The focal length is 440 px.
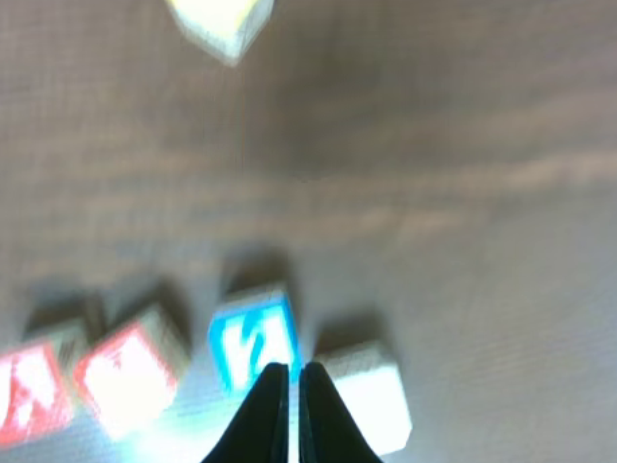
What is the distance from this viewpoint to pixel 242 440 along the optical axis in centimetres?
6.1

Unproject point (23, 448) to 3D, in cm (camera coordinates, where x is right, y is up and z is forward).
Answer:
(-12.6, -9.6, 18.5)

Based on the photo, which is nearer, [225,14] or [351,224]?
[225,14]

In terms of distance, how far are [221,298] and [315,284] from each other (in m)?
0.042

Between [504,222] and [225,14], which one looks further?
[504,222]

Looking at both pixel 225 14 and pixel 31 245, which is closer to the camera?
pixel 225 14

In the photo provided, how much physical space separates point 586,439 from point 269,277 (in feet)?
0.545

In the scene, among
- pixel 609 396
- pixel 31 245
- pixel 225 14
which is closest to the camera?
pixel 225 14

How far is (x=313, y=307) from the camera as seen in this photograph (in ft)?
0.634

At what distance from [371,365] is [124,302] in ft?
0.359

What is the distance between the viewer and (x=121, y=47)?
18.1cm

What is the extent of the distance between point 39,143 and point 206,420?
0.140 meters

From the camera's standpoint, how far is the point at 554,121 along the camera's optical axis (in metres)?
0.198

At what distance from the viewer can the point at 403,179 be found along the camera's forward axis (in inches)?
7.63

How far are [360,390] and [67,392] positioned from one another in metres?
0.110

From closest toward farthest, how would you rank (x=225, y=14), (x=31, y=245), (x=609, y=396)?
1. (x=225, y=14)
2. (x=31, y=245)
3. (x=609, y=396)

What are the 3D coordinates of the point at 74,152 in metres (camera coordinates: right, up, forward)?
(-0.100, 0.034, 0.182)

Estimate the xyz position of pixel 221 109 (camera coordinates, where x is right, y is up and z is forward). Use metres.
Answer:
(-0.038, 0.052, 0.186)

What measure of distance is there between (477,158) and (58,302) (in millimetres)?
194

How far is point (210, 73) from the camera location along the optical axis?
18.5 cm

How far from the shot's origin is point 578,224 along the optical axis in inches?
7.94

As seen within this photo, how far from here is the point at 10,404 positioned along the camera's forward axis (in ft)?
0.507

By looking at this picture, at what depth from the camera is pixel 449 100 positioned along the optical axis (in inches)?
7.64
